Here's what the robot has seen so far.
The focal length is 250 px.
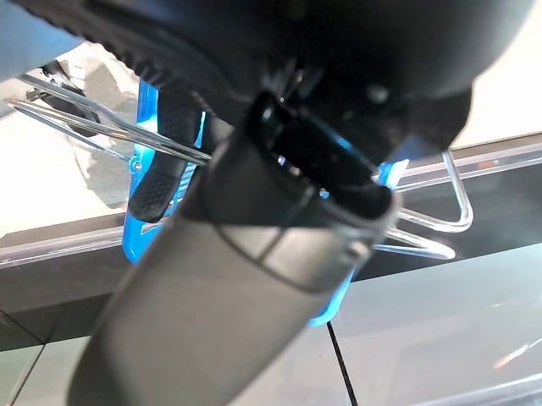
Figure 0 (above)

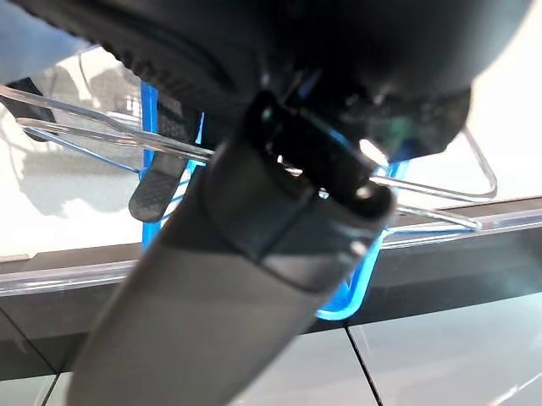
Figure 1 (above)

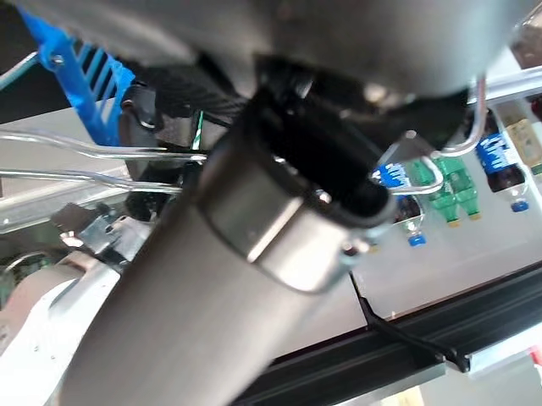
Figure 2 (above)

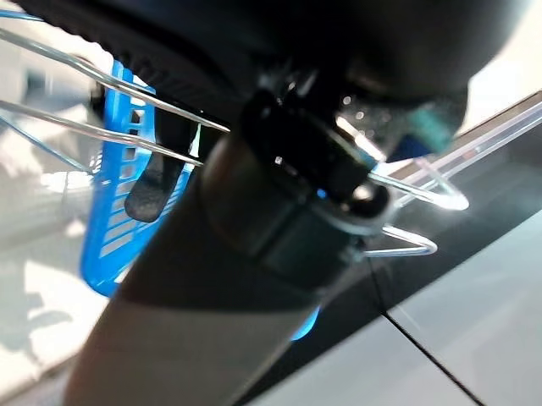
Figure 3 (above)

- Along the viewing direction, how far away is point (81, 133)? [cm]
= 44.3
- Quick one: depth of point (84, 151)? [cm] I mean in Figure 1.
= 51.1
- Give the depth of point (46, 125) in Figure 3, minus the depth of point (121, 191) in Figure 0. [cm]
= -17.4
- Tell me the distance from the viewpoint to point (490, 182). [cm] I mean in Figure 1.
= 73.0
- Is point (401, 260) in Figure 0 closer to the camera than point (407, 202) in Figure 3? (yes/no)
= No
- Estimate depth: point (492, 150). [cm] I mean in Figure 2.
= 50.3
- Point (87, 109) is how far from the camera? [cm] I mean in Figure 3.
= 44.2
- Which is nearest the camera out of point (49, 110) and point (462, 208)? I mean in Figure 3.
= point (49, 110)
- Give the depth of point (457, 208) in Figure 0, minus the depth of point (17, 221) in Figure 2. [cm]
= 22.8
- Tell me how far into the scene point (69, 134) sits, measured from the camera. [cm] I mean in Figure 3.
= 43.9
